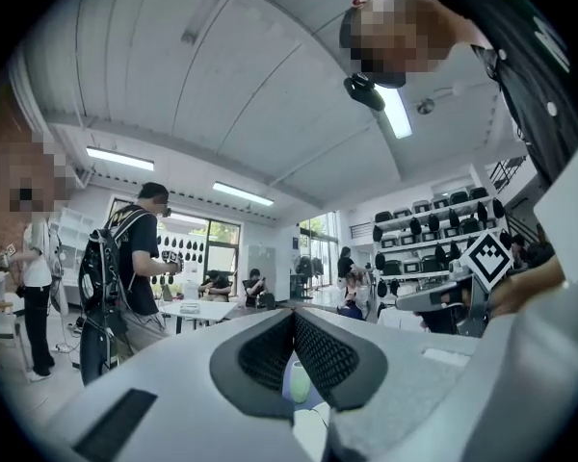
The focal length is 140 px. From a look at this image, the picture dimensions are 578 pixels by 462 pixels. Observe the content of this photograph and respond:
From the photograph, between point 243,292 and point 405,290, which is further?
point 243,292

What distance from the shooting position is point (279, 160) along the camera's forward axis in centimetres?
227.8

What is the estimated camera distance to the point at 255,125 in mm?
1633

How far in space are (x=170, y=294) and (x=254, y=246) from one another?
239.9 centimetres

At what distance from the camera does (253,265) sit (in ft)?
12.344

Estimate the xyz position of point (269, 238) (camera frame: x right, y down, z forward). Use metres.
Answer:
(-0.670, 0.244, 4.902)

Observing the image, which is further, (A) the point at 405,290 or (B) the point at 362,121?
(B) the point at 362,121

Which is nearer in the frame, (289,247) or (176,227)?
(176,227)

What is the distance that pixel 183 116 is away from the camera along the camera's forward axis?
4.431ft

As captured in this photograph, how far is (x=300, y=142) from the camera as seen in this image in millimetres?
1917

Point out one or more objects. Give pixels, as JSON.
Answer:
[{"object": "vase", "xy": [297, 382]}]

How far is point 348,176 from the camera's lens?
260.6 cm

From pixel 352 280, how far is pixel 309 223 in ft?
13.436

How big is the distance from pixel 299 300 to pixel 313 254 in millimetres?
2263

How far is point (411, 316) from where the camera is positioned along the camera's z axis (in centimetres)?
106.2

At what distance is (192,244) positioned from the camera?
11.417 ft

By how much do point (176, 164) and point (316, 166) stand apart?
252.9cm

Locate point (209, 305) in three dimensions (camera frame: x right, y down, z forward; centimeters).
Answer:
(-96.2, 89.3, 152.3)
